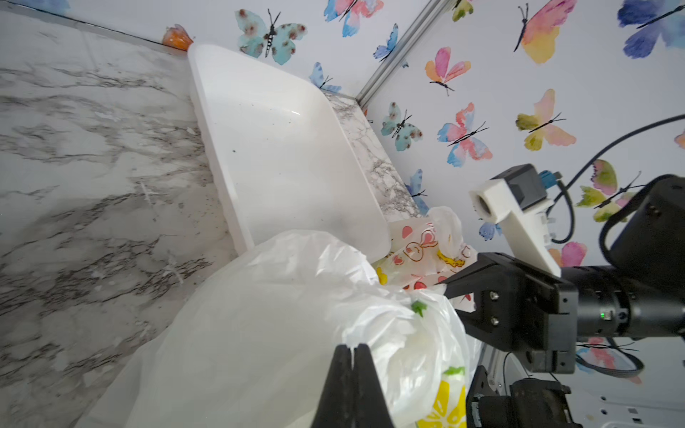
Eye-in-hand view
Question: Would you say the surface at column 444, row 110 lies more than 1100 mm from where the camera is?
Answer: no

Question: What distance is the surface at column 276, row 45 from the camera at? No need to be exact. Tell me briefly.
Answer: Roughly 508 mm from the viewpoint.

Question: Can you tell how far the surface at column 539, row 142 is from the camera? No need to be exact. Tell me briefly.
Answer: 569 mm.

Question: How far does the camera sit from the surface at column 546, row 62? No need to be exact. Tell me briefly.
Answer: Roughly 535 mm.

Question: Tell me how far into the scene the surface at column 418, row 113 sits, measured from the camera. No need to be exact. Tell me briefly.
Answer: Estimated at 726 mm.

